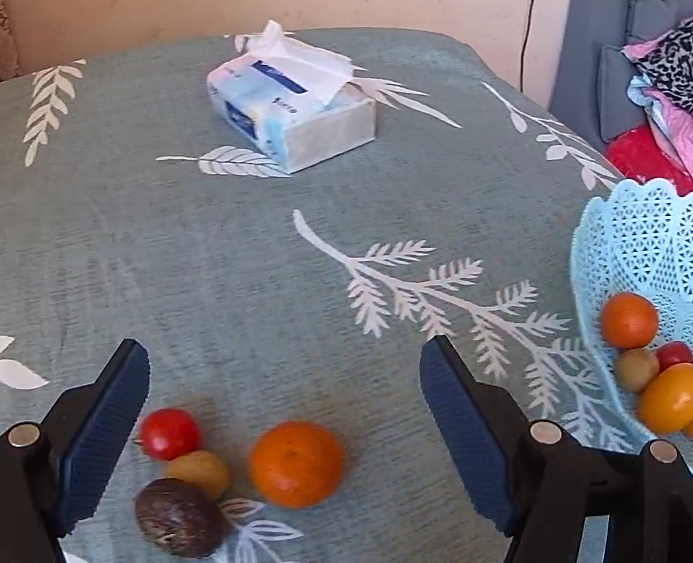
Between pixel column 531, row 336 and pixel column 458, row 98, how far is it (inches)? 11.2
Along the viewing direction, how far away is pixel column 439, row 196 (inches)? 12.9
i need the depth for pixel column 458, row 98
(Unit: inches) 17.0
